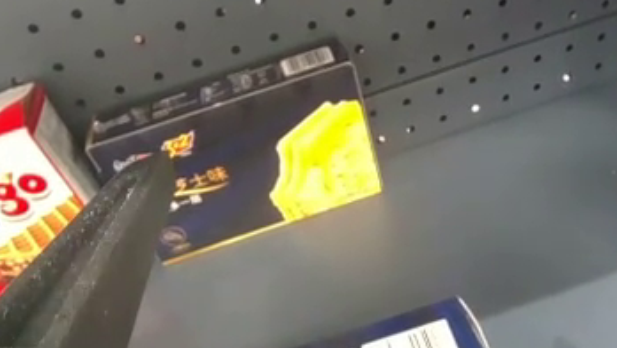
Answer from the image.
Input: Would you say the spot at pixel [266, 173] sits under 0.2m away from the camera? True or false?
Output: false
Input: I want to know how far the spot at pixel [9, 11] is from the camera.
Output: 0.311m
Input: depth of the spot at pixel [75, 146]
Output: 0.347m
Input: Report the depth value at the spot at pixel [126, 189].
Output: 0.101m
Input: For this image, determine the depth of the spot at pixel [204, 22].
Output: 0.336m
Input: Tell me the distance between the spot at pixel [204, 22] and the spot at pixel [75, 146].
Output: 0.103m
